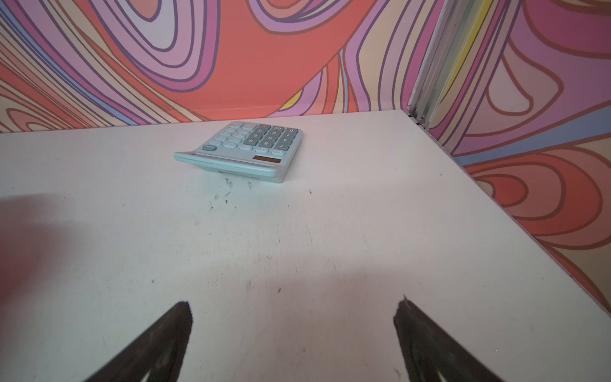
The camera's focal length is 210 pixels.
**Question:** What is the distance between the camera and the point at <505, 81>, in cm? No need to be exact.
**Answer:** Estimated at 26 cm.

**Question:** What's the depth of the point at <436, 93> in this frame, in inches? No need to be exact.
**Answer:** It's about 15 in away.

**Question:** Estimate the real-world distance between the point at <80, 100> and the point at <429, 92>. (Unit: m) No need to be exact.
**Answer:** I get 0.62 m.

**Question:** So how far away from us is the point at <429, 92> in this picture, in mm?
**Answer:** Roughly 383 mm from the viewpoint.

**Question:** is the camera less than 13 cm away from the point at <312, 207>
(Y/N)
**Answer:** N

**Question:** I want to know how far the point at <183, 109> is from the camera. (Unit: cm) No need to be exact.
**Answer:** About 40 cm.

